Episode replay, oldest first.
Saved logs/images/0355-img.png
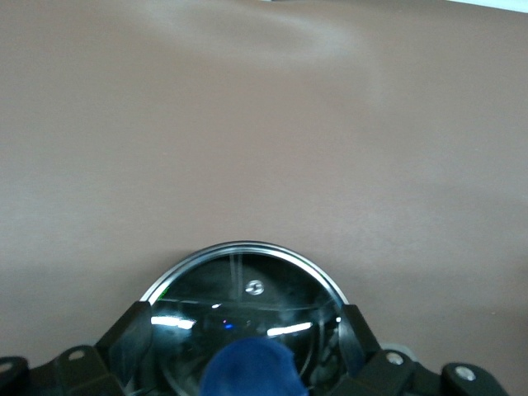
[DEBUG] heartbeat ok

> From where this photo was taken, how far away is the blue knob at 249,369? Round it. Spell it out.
Eighteen centimetres
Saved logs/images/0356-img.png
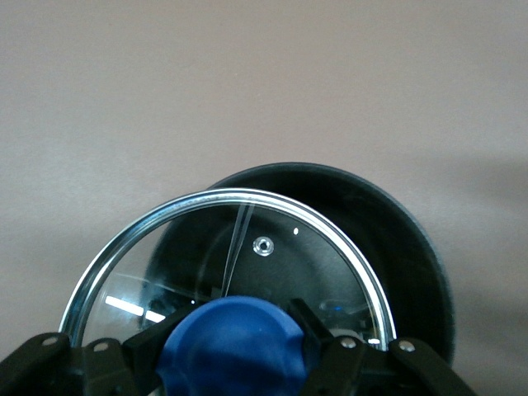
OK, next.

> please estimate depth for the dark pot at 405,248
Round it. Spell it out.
Twenty centimetres
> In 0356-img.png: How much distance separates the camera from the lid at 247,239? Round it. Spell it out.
Nineteen centimetres
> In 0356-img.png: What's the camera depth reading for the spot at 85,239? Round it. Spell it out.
Twenty-seven centimetres
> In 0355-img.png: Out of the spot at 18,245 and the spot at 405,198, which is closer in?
The spot at 18,245
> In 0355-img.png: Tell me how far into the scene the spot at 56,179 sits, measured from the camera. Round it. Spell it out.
Thirty centimetres
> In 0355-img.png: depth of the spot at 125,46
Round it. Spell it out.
Thirty-four centimetres
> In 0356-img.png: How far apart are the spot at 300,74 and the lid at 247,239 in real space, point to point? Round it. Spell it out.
Seventeen centimetres
